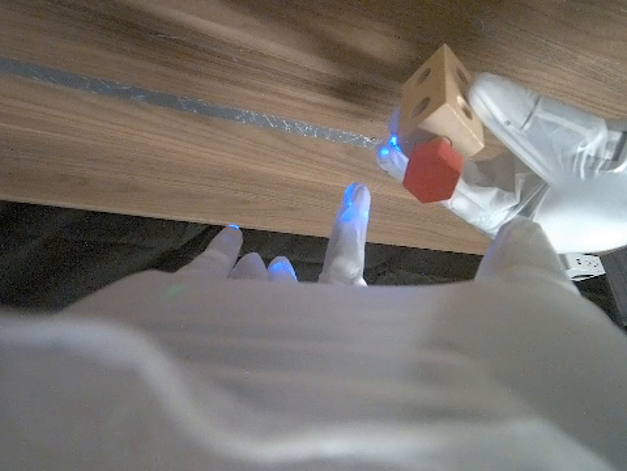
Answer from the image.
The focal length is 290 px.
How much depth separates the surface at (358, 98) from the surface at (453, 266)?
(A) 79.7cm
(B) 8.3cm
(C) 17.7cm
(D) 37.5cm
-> D
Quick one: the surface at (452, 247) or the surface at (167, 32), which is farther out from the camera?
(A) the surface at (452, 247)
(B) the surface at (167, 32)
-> A
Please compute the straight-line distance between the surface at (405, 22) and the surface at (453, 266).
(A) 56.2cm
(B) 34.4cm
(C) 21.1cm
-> A
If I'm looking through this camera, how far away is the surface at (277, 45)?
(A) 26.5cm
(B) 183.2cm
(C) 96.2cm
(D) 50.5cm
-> A
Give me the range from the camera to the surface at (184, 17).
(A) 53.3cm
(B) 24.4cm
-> B
